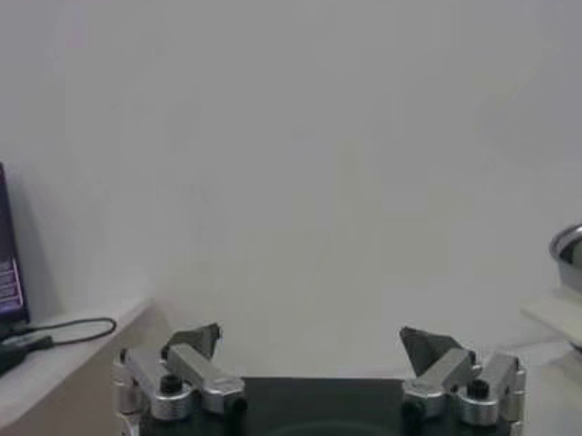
the depth at the point at (112, 228), in cm? Tell me briefly.
Roughly 72.8cm.
Estimate how far from the lens the point at (526, 232) is. I need it in cm. Tell me briefly.
Roughly 67.1cm from the viewpoint.
What's the camera depth reading for the point at (494, 208), in cm? Tell me briefly.
That's 67.2cm.
What's the depth of the point at (562, 183) in this frame, in cm? Tell me briefly.
65.6cm.
Tell me: the point at (384, 101) or the point at (578, 350), which is nearer the camera? Tell me briefly.
It looks like the point at (578, 350) is nearer.
If I drew a straight line from the point at (562, 183) to the point at (526, 232), how long would it be, in cm? Tell me briefly.
That's roughly 8.5cm.
